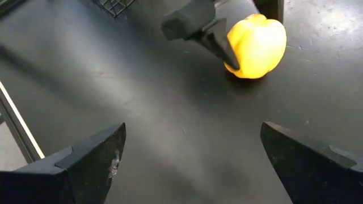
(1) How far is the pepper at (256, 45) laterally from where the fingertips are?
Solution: 3.3 inches to the right
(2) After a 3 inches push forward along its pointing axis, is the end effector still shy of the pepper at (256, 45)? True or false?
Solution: True
